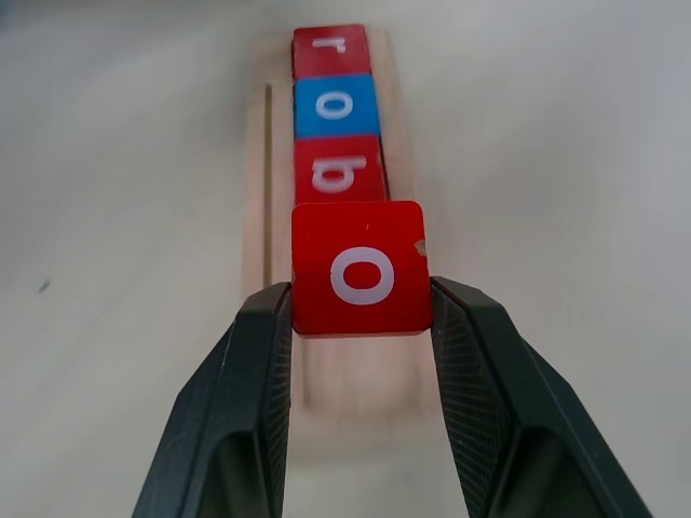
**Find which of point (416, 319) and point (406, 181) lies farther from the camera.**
point (406, 181)

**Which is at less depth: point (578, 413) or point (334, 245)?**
point (578, 413)

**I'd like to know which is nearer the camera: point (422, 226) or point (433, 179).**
point (422, 226)

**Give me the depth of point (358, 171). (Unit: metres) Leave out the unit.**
0.143

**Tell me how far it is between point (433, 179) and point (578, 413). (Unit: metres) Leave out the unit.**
0.112

